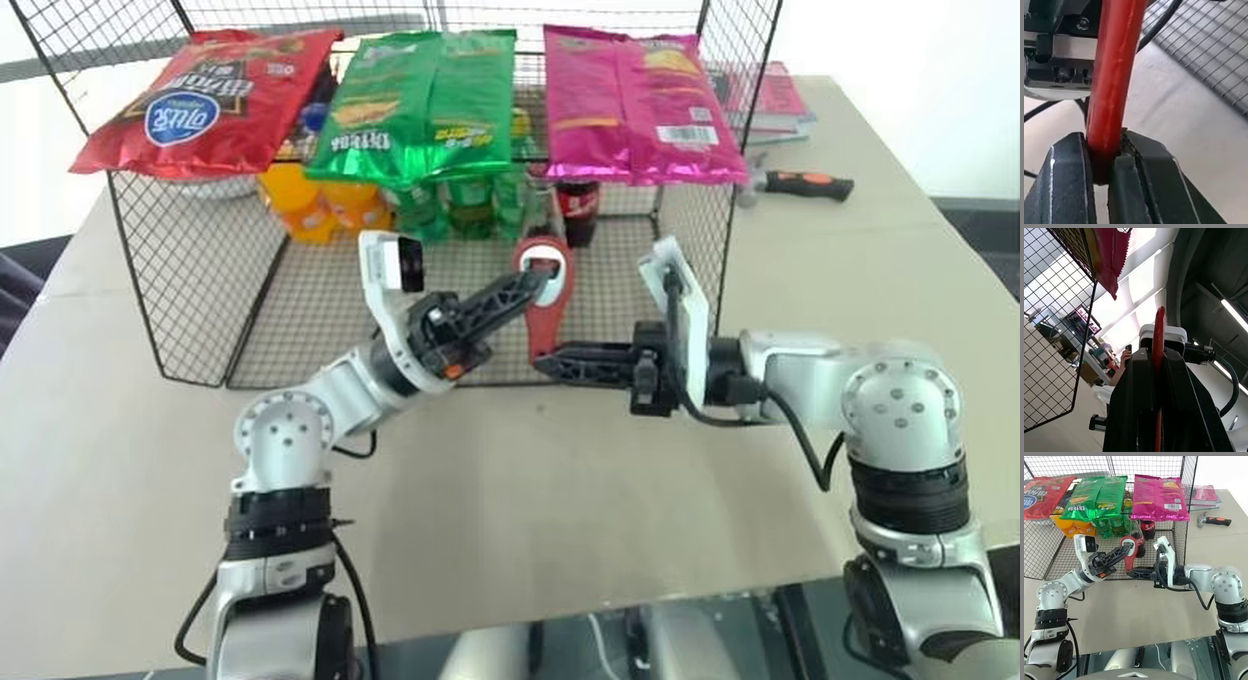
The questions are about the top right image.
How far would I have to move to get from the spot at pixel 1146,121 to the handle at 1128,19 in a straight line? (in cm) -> About 24.2 cm.
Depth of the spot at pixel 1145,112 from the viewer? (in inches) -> About 12.5 in from the camera.
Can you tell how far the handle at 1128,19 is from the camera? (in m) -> Somewhere near 0.071 m.
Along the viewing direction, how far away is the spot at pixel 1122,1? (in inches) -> The camera is 2.7 in from the spot at pixel 1122,1.
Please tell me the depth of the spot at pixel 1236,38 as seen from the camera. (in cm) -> Roughly 30.6 cm.
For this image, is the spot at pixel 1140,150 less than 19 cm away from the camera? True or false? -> true
